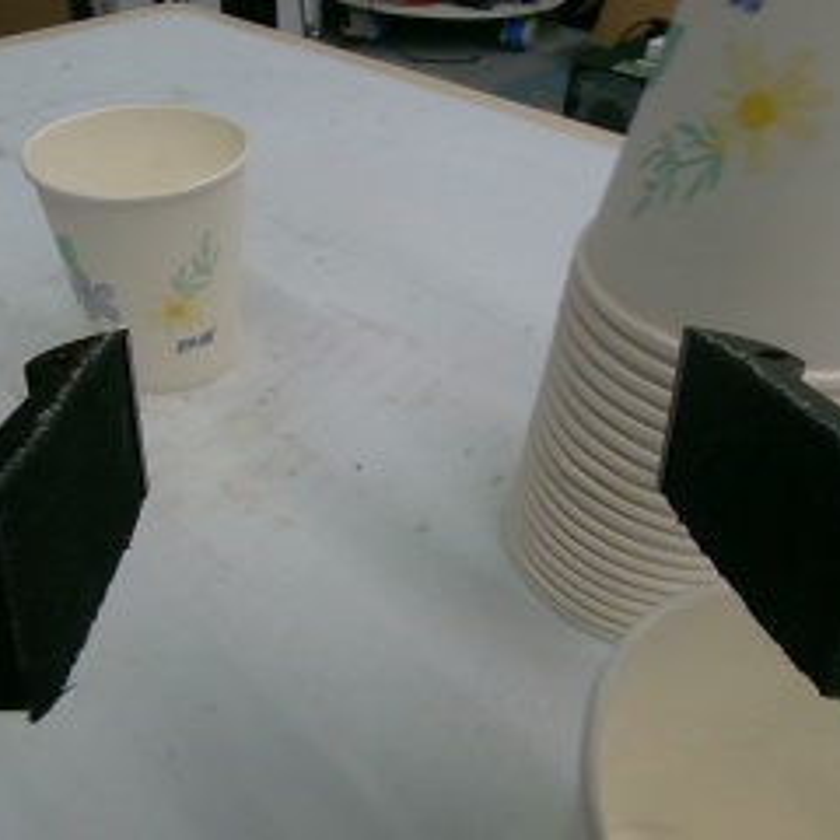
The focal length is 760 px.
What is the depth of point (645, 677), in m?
0.12
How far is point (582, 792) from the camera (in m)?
0.10
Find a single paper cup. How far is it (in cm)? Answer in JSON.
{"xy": [145, 239], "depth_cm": 23.3}
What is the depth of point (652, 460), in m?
0.16
